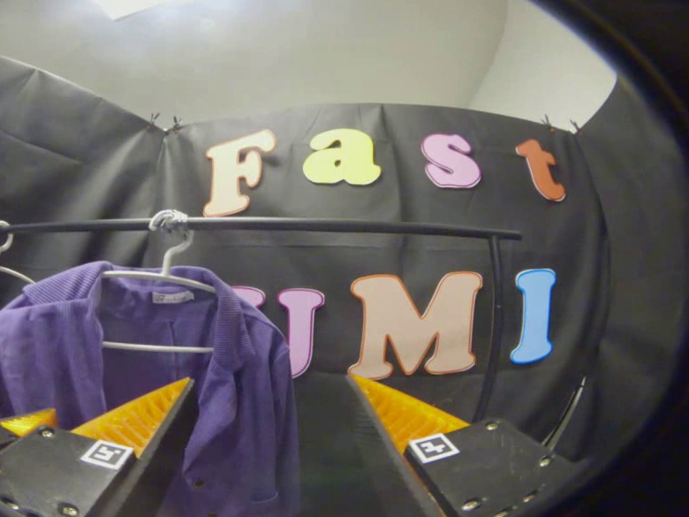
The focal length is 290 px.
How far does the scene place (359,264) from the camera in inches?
28.68

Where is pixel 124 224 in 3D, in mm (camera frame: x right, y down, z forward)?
(-282, -55, 281)

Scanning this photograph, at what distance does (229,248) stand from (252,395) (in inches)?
22.11

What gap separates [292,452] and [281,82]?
1470 mm

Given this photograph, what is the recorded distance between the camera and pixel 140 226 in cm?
28.8

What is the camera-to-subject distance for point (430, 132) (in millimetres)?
876

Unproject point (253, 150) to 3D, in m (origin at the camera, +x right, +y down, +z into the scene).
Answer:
(-0.297, -0.437, 0.888)

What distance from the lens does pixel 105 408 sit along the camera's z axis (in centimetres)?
16.6

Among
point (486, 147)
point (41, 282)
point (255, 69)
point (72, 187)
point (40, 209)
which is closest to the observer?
point (41, 282)

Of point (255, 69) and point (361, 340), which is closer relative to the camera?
point (361, 340)

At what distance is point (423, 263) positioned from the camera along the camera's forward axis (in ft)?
2.38

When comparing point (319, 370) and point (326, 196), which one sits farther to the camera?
point (326, 196)

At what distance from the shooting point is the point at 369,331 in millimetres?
677

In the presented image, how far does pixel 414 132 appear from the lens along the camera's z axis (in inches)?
34.62

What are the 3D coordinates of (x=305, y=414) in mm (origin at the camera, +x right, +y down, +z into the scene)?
(-79, 489, 665)

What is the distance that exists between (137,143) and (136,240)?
50.8 cm

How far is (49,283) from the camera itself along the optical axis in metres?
0.16

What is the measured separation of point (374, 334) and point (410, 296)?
0.451 ft

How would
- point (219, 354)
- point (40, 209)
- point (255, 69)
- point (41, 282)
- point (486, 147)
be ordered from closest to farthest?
point (41, 282), point (219, 354), point (40, 209), point (486, 147), point (255, 69)

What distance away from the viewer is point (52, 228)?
24.2 cm

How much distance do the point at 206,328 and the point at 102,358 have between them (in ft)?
0.50

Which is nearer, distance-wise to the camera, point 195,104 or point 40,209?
point 40,209

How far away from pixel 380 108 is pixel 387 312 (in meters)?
0.82
